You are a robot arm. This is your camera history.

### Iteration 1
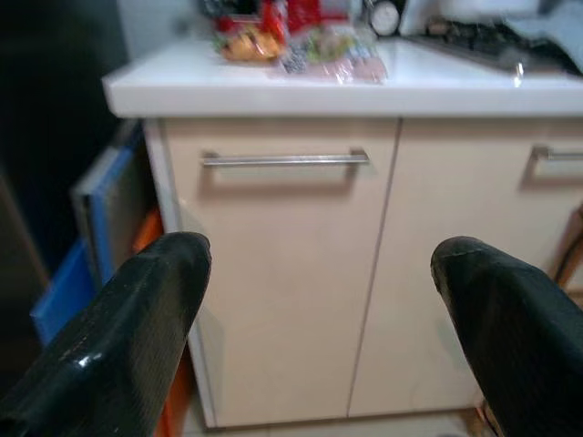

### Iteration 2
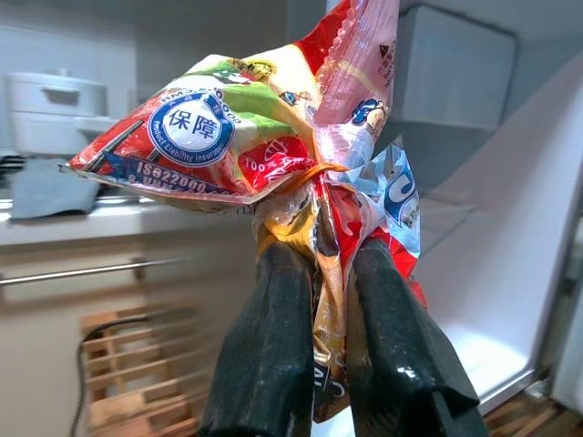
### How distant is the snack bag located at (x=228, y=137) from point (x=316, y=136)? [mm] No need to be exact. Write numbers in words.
Twenty-nine millimetres

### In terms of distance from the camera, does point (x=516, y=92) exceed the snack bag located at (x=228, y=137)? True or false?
True

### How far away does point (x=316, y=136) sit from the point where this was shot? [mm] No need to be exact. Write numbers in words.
One hundred six millimetres

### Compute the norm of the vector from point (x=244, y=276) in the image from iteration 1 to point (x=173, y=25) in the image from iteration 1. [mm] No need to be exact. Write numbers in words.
Six hundred sixty-eight millimetres

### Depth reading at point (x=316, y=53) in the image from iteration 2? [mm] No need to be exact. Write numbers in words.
One hundred nineteen millimetres

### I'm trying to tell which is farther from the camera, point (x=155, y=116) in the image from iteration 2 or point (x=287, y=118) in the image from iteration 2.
Point (x=287, y=118) in the image from iteration 2

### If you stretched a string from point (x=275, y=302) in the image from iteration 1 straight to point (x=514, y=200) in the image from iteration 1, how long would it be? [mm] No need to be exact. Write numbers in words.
Three hundred seventy-eight millimetres

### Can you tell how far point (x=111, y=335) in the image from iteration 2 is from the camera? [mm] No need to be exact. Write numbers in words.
Five hundred forty-six millimetres

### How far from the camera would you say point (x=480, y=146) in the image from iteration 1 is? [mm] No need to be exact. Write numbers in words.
Four hundred sixty-two millimetres

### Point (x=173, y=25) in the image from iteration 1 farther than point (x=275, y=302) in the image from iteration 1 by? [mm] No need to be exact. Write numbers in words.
Two hundred eighty-three millimetres

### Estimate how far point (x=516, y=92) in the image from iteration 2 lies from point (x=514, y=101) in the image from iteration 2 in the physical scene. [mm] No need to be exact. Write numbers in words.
Eleven millimetres

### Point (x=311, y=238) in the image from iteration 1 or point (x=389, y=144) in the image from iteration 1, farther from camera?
Point (x=311, y=238) in the image from iteration 1

